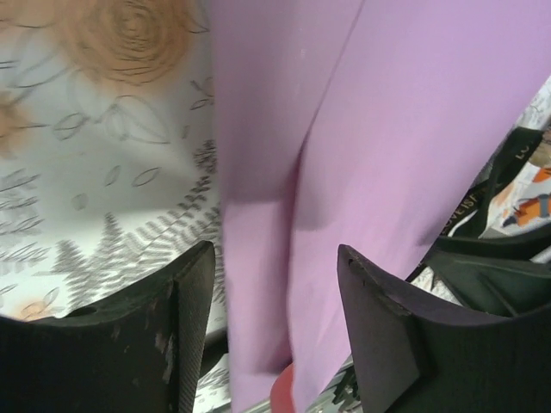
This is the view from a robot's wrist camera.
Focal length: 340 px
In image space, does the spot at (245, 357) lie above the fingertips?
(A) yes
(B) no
(B) no
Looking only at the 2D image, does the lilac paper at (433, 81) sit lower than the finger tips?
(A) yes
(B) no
(B) no
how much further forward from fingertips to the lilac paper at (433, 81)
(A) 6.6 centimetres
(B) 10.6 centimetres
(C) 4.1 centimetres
(B) 10.6 centimetres
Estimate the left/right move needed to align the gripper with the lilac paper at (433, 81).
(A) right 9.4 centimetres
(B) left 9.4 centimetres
(A) right 9.4 centimetres
